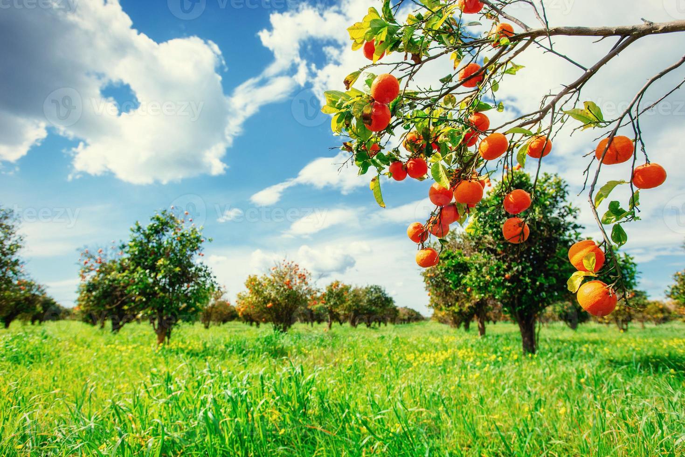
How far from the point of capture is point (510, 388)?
4.48 meters

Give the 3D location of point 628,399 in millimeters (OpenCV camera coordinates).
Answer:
(3407, 2037, 3807)

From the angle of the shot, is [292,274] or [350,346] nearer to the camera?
[350,346]

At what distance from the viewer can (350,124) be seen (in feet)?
4.48

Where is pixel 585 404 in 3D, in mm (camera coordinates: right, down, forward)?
(2809, 2026, 3686)

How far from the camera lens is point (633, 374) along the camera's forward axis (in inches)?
228

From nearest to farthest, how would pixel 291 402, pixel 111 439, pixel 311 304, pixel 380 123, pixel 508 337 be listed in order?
pixel 380 123
pixel 111 439
pixel 291 402
pixel 508 337
pixel 311 304

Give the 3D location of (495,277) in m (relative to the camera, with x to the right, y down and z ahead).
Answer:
(3.84, 1.23, 7.99)

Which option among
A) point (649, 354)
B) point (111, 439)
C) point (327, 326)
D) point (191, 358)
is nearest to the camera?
point (111, 439)

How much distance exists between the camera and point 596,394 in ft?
13.2

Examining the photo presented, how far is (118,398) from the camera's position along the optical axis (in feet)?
13.9

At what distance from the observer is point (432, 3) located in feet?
4.85

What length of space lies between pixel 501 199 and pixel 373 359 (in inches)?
244

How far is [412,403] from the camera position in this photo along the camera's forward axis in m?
3.80

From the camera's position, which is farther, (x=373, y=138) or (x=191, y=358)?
(x=191, y=358)

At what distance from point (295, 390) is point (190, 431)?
104cm

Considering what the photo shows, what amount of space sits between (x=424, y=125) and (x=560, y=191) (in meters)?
8.71

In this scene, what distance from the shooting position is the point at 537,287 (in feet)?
26.2

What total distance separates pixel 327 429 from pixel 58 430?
239cm

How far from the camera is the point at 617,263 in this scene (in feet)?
2.88

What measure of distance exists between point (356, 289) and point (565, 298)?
28149 mm

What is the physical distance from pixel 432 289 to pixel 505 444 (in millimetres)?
14286

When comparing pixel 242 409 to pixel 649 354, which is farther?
pixel 649 354
